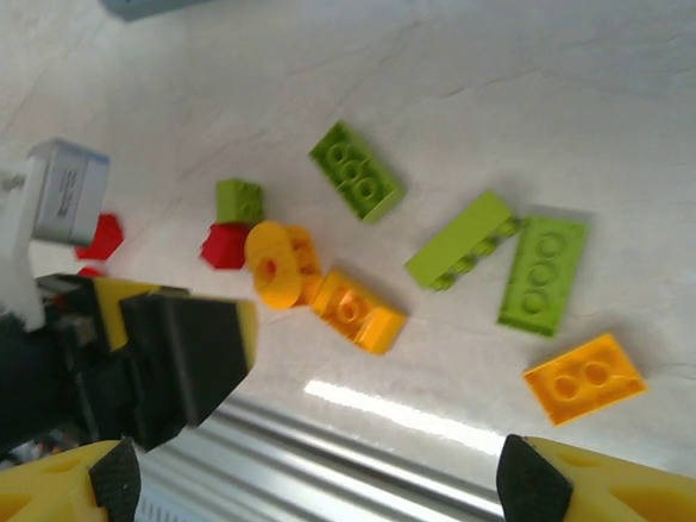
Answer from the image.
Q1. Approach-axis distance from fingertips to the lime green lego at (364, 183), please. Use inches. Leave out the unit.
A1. 9.1

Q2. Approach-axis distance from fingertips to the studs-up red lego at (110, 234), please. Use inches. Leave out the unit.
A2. 13.8

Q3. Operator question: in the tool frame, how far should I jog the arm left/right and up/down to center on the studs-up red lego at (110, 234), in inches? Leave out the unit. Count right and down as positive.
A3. [-7.6, 3.1]

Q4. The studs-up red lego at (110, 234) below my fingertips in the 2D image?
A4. no

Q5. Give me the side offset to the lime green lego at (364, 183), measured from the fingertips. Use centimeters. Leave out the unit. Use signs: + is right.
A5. 3.3

